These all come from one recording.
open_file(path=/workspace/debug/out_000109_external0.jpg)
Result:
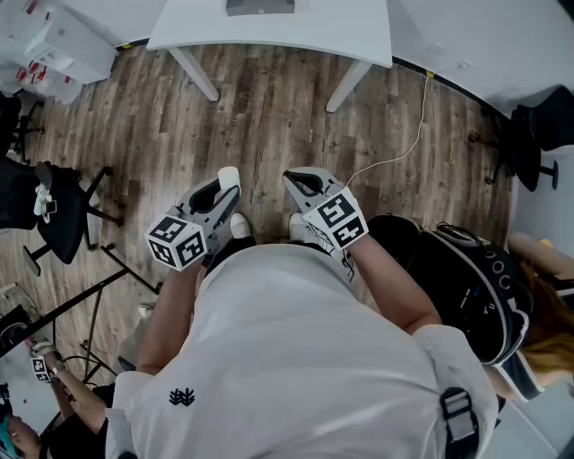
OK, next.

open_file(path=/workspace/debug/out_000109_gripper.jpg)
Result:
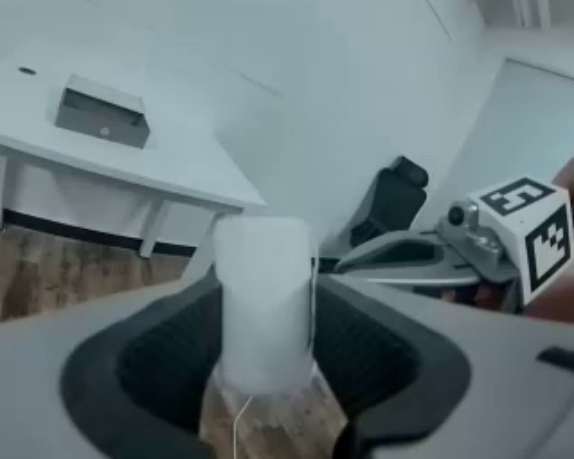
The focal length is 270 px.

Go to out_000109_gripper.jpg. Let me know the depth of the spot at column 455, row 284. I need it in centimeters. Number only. 18.7
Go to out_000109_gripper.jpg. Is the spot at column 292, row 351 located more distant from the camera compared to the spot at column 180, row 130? no
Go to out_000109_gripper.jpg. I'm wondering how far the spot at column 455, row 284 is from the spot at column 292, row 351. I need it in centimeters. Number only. 13.5
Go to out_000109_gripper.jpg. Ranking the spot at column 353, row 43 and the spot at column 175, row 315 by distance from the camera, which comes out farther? spot at column 353, row 43
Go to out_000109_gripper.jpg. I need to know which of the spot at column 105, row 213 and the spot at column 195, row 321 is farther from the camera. spot at column 105, row 213
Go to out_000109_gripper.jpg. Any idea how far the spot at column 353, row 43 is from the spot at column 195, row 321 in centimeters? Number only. 147.2
